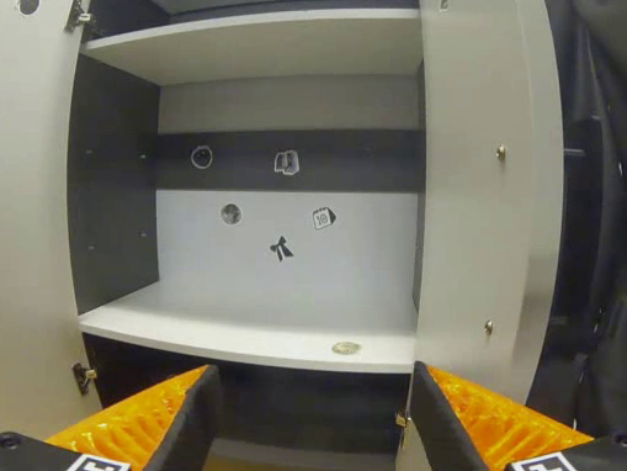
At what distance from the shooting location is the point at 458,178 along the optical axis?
0.889ft

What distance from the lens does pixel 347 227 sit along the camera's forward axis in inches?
28.03

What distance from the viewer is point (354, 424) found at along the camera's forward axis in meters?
0.567

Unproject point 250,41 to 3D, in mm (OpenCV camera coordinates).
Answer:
(-85, -290, 463)

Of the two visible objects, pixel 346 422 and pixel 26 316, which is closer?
pixel 26 316

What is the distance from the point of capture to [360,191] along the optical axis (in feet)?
2.286

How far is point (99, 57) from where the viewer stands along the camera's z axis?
1.563 feet

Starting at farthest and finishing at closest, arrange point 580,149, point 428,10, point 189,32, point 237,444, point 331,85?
point 580,149 → point 331,85 → point 237,444 → point 189,32 → point 428,10

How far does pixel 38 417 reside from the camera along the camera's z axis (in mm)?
414

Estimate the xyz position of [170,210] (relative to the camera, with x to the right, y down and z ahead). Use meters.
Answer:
(-0.286, -0.054, 0.757)

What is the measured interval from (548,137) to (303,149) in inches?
23.23

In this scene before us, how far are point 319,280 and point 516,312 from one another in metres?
0.589

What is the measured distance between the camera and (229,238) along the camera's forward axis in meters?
0.749

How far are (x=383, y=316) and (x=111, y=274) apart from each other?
1.506 feet

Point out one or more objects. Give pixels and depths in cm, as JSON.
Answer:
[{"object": "tall double-door shoe cabinet", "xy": [266, 122], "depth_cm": 69.9}]

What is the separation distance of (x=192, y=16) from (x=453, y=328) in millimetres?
763

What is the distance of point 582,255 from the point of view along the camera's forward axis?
2.727 ft
